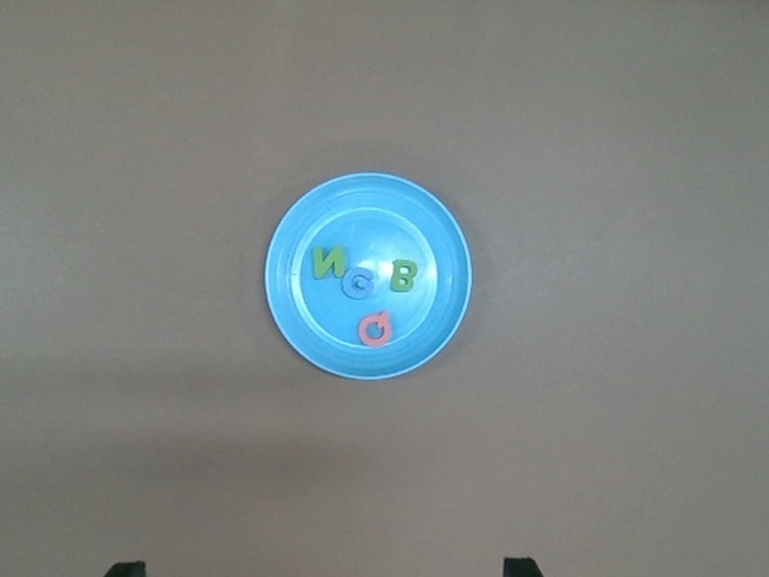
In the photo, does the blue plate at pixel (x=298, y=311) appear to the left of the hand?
yes
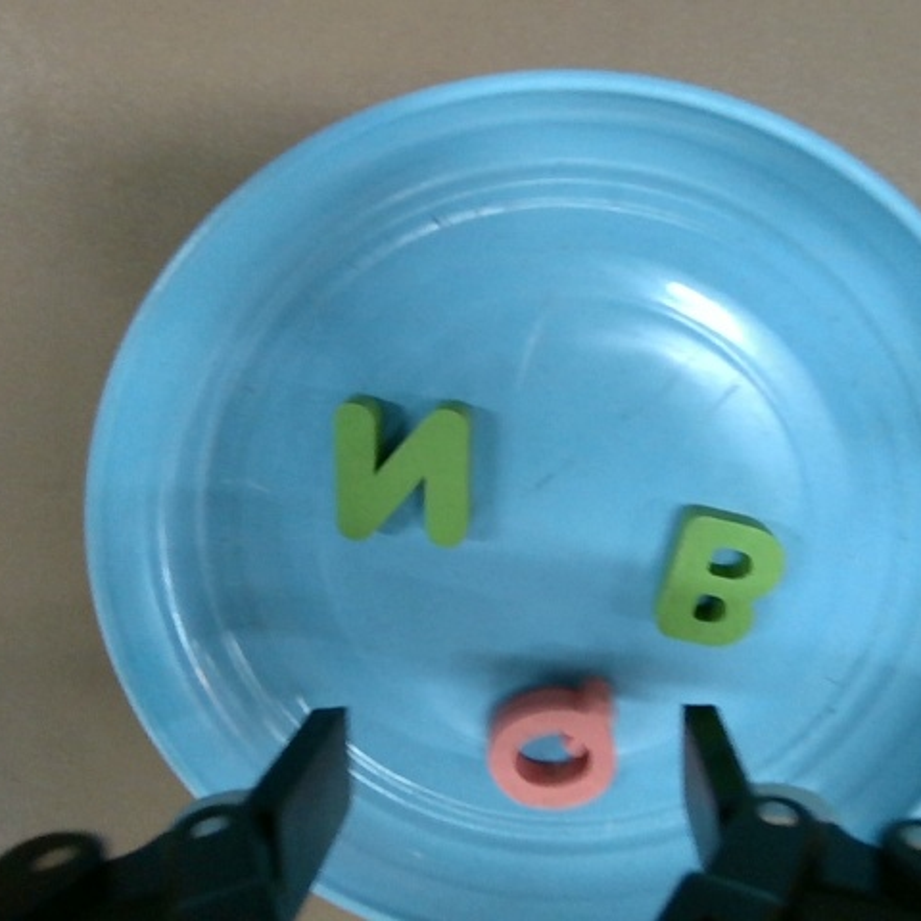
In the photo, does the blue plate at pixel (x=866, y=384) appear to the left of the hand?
no
